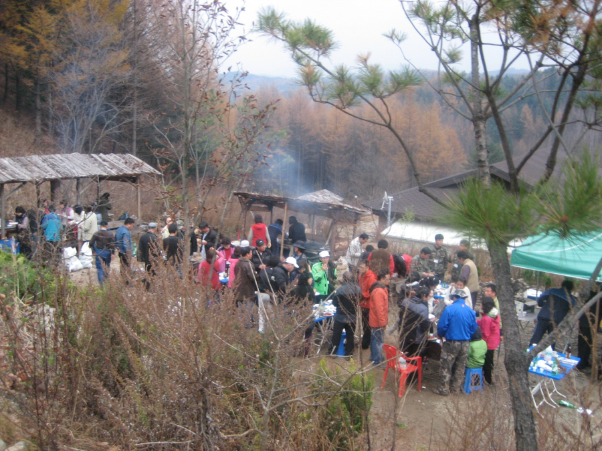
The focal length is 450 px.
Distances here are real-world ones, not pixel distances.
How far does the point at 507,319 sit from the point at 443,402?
335 centimetres

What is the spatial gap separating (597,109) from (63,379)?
3968 mm

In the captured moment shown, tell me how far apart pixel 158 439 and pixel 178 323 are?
0.72 meters

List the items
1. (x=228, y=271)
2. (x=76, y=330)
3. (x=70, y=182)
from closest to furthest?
1. (x=76, y=330)
2. (x=228, y=271)
3. (x=70, y=182)

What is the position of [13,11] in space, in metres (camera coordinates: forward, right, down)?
(22.58, -14.41, -10.77)

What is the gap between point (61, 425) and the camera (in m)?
2.84

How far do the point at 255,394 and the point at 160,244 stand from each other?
74.7 inches

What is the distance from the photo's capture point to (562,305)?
6.37 meters

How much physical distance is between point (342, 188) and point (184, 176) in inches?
1343

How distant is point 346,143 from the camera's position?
4112cm

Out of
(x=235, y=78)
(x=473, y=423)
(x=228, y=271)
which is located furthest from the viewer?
(x=228, y=271)

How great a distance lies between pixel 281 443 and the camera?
2.76 meters

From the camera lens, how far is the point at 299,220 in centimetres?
2178

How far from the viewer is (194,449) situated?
2705 millimetres

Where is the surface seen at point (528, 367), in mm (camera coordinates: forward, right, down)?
(2576, 1299, 811)

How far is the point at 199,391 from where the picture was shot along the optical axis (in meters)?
2.59

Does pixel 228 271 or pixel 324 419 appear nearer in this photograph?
pixel 324 419

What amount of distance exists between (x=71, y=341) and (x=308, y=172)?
40.9 meters

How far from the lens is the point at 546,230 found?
208cm

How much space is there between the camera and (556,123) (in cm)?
275

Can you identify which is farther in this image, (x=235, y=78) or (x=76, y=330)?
(x=235, y=78)

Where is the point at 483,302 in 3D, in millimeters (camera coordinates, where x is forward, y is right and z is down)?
(5742, 2333, 981)

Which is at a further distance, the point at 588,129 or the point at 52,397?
the point at 52,397
